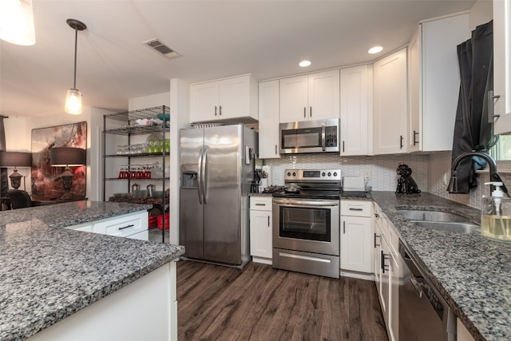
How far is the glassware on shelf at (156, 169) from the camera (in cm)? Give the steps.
Opposite edges: (157, 161), (157, 178)
Real size ≈ 27.9 cm
Apparent size = 178 − 161 = 17 px
Focal length ≈ 230 px
Depth = focal length × real size ÷ apparent size = 230 × 27.9 ÷ 17 = 377.5 cm
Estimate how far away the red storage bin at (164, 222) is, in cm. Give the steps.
Opposite edges: (164, 213), (164, 229)
Real size ≈ 24.3 cm
Apparent size = 229 − 213 = 16 px
Depth = focal length × real size ÷ apparent size = 230 × 24.3 ÷ 16 = 349.3 cm
